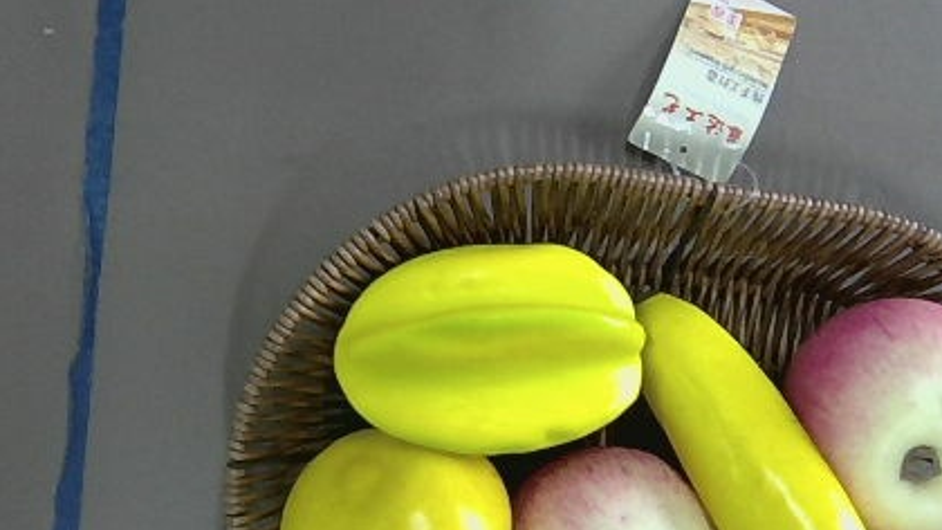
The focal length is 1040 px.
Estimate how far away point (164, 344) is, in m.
0.387
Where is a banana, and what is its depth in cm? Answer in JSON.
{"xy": [770, 492], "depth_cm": 32.8}
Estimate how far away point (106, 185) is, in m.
0.381
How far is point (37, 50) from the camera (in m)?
0.375
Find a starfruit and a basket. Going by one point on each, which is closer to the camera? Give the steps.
Starfruit: pixel (476, 346), depth: about 32.8 cm
Basket: pixel (770, 263), depth: about 38.7 cm
Depths: 32.8 < 38.7
Answer: starfruit
